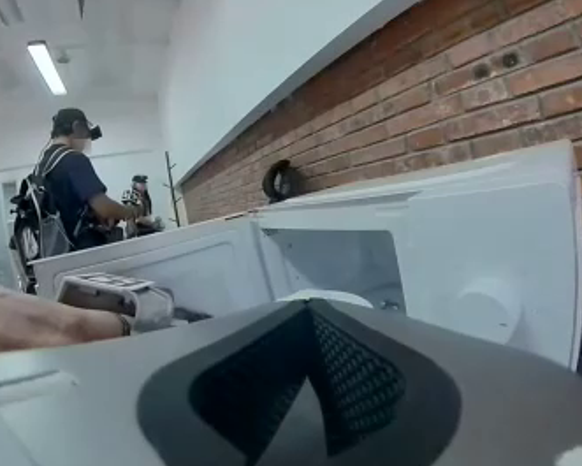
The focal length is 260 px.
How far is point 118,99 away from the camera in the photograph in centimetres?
362.1

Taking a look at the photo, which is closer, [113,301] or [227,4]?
[113,301]

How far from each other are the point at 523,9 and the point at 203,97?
6.527 ft

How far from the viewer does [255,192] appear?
1.700m

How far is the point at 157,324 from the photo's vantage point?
0.668 ft

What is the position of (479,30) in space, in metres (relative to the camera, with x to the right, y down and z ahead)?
(0.427, -0.437, 0.399)

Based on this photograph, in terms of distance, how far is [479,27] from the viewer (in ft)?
1.294

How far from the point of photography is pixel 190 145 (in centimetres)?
245.2

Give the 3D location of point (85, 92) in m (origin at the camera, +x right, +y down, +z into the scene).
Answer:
(-3.444, -2.092, 3.383)

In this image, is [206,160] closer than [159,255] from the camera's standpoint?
No

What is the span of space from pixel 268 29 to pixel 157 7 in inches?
92.53

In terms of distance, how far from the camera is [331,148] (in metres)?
0.967

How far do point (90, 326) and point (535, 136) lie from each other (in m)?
0.732

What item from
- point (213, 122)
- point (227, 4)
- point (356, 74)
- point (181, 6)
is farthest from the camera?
point (181, 6)

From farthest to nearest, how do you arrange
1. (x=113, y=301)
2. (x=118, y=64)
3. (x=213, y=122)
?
(x=118, y=64) > (x=213, y=122) > (x=113, y=301)

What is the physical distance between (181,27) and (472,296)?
3030mm

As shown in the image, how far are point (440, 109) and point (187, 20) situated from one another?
245.3 cm

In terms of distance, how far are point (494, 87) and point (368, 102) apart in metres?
0.394

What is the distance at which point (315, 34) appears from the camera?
67.2cm

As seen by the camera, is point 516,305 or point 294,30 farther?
point 294,30

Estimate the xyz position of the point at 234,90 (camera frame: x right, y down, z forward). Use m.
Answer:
(-0.319, -0.756, 1.289)

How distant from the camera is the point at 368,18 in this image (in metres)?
0.522

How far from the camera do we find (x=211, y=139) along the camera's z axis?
1.811 m
